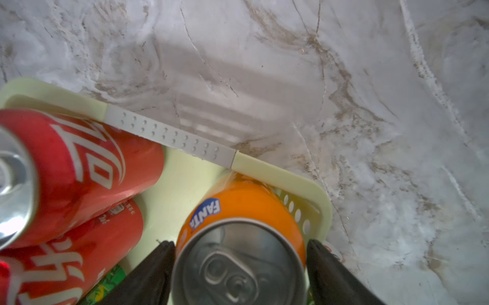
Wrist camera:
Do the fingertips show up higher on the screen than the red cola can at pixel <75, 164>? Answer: No.
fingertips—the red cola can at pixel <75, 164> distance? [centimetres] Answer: Straight-line range from the fingertips to the red cola can at pixel <75, 164>: 9.3 cm.
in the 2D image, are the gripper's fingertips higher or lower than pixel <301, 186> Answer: The gripper's fingertips are lower in the 2D image.
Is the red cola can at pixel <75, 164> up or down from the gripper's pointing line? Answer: To aim directly at the red cola can at pixel <75, 164>, the end effector must shift, in its own frame, up.
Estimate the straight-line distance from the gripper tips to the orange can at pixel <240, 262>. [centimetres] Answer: The distance from the fingertips to the orange can at pixel <240, 262> is 2.8 cm.
